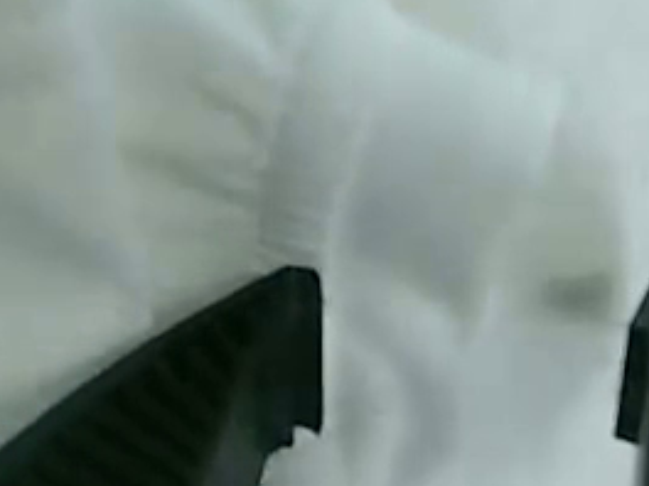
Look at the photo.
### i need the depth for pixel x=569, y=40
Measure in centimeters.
11.5 cm

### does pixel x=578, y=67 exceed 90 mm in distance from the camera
yep

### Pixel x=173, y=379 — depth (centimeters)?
11.2 cm

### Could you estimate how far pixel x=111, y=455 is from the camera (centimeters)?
10.1 cm

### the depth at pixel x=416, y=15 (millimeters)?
115 mm

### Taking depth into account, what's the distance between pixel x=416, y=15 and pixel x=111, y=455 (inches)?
2.1 in

